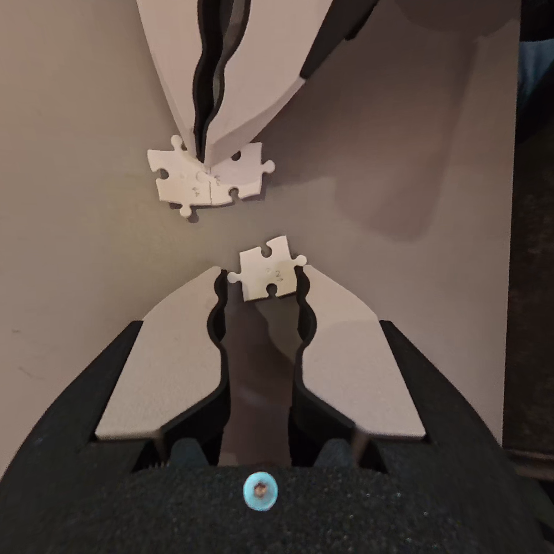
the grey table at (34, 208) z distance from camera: 14.3 cm
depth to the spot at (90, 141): 14.7 cm
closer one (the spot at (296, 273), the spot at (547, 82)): the spot at (296, 273)
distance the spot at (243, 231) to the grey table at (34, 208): 10.7 cm
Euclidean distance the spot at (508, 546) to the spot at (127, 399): 7.7 cm
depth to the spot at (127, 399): 6.5 cm
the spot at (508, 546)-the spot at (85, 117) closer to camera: the spot at (508, 546)
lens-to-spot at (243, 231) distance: 14.8 cm
